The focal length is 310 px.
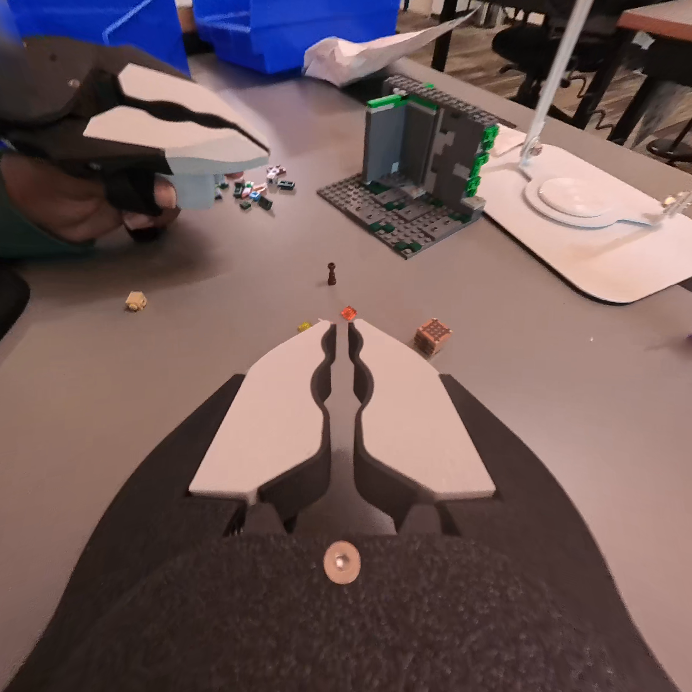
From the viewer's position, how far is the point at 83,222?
22.3 centimetres

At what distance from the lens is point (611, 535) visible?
148mm

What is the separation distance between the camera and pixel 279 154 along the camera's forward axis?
1.171 feet

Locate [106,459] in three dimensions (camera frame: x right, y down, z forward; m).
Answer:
(-0.126, 0.059, 0.162)

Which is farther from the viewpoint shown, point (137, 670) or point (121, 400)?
point (121, 400)

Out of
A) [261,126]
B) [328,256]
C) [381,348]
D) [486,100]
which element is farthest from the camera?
[486,100]

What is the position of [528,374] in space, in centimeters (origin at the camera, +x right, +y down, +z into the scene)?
(11.5, 1.7, 19.7)

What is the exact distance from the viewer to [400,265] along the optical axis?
0.253 meters

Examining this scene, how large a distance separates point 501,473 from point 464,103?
290 mm

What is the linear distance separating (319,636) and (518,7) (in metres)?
2.110

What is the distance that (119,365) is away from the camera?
195 mm

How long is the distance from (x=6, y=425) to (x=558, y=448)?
30.5 centimetres

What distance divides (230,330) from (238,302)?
26 mm

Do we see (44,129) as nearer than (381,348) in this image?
No

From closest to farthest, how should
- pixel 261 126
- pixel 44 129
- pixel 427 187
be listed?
pixel 44 129, pixel 427 187, pixel 261 126

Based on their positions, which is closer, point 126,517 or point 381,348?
point 126,517

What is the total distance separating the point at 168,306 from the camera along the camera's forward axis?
22.3cm

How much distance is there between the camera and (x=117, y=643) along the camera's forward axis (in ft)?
0.136

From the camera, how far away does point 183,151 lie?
0.168 metres

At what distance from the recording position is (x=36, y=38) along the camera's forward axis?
0.556 feet

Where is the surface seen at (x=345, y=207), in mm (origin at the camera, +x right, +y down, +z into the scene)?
(-1, -131, 288)

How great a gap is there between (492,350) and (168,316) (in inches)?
8.82

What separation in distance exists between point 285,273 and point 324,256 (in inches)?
1.49
